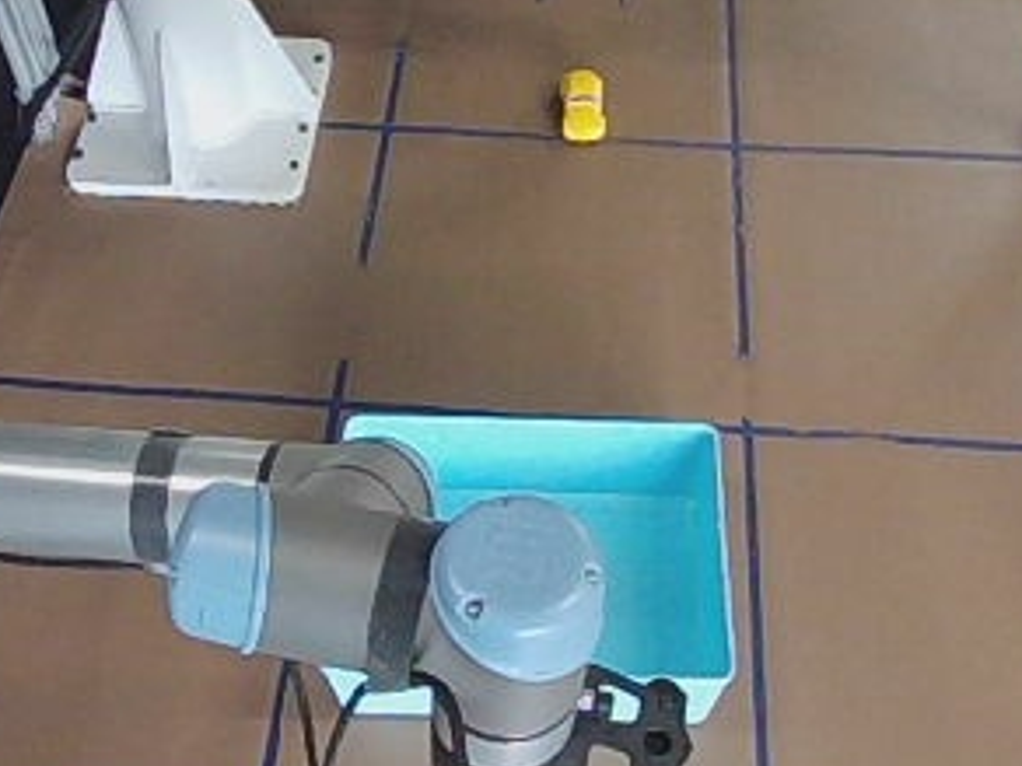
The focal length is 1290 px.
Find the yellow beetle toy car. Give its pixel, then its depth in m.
(582, 89), 1.471 m
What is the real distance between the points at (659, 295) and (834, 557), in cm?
34.2
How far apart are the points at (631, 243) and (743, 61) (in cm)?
33.7
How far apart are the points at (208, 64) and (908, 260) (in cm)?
76.7
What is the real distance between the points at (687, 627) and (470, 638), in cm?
59.5
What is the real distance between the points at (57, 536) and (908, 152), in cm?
109.6
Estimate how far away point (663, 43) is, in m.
1.57
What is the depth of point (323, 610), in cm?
56.7
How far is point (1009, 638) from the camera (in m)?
1.12
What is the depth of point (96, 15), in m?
1.39
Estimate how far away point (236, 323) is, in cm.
131.3
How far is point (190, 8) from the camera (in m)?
1.30
